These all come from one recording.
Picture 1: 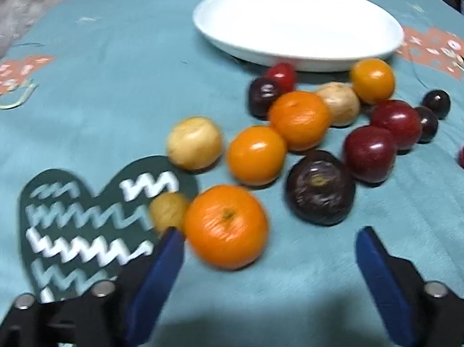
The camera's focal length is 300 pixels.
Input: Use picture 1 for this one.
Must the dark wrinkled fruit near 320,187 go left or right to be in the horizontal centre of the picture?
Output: left
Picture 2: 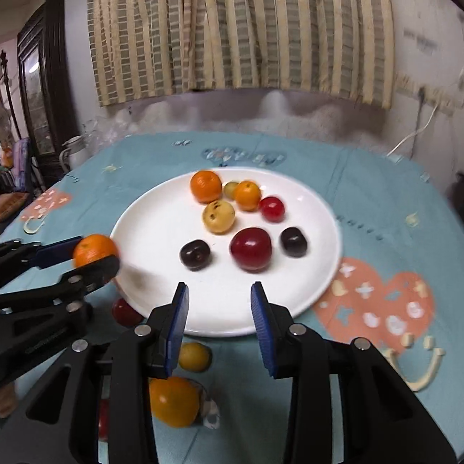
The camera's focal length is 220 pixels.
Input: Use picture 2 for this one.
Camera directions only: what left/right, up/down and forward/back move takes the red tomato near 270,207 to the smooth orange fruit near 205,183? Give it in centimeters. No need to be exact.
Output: left: 8, up: 4, forward: 3
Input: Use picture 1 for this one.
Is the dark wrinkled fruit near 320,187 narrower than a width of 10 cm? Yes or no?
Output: yes
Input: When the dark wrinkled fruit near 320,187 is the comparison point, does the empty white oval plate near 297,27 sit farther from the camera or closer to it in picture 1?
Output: farther
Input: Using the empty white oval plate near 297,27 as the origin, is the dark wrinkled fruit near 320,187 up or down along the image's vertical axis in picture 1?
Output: down
